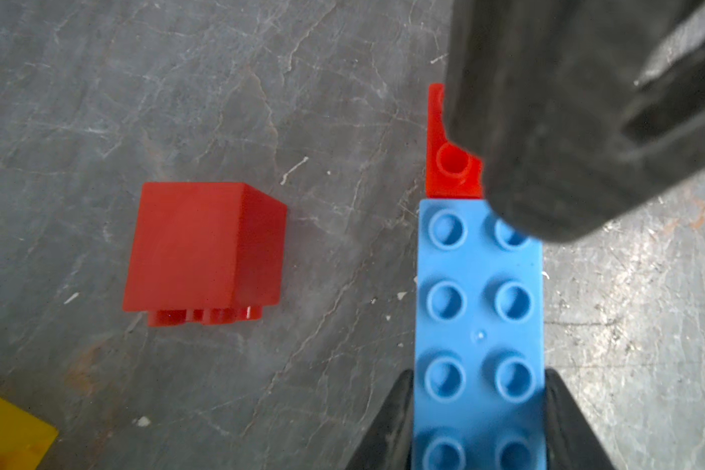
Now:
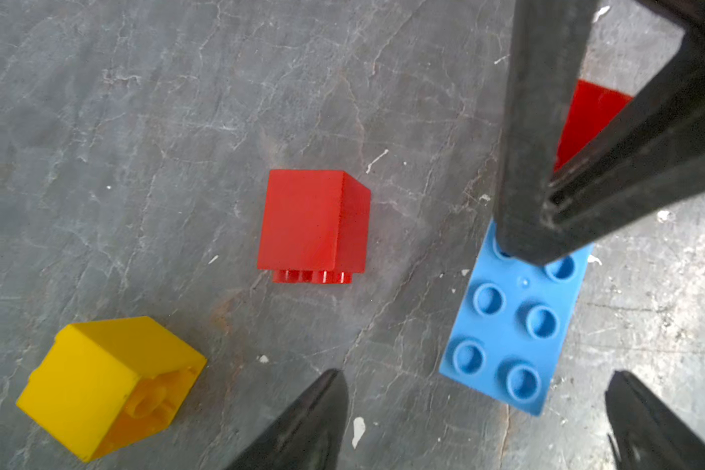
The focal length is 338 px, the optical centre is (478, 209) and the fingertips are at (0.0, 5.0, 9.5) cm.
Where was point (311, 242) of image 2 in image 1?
[199, 271]
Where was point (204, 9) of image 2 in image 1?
out of view
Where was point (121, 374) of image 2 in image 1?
out of view
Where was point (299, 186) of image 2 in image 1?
[182, 202]
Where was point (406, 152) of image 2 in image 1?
[329, 160]
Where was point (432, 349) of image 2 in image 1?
[364, 388]
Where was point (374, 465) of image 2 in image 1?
out of view
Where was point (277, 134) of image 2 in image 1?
[164, 138]
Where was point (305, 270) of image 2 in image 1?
[193, 307]
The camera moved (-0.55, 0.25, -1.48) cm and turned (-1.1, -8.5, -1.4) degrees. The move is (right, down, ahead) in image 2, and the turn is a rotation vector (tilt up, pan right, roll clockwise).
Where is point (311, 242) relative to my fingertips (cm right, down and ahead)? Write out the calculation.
Same point in image 1: (199, 271)
Lens distortion: small
With the camera's turn undone = (199, 271) rotated by (1.1, 8.5, 1.4) degrees = (274, 253)
Disparity in x = 274 − 311 = -37 px
Pixels from centre = 274 − 478 = -204 px
Depth = (focal length × move right − pixels from centre × move ahead) ÷ disparity = (338 × (-0.55) − (-204) × (-1.48)) ÷ (-37) = (-185.9 − 301.92) ÷ (-37) = -487.82 ÷ (-37) = 13.2 cm
Right of the camera = (x − centre x) × depth ÷ focal length = (311 − 478) × 13.2 ÷ 338 = -6.5 cm
Down from the camera = (y − centre y) × depth ÷ focal length = (242 − 209) × 13.2 ÷ 338 = 1.3 cm
From the fingertips = (right, down, depth) − fingertips = (-6.5, 1.3, 13.2) − (0.0, 5.0, 9.5) = (-6.5, -3.7, 3.7) cm
Between the fingers? no
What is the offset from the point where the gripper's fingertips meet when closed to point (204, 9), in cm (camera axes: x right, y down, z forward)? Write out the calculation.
Same point in image 1: out of view, so can't triangulate
Depth by eye ≈ 19.3 cm
Right of the camera ≈ -15.7 cm
Down from the camera ≈ -10.8 cm
From the fingertips = (right, down, depth) − fingertips = (-15.7, -10.8, 19.3) − (0.0, 5.0, 9.5) = (-15.7, -15.8, 9.8) cm
Between the fingers? no
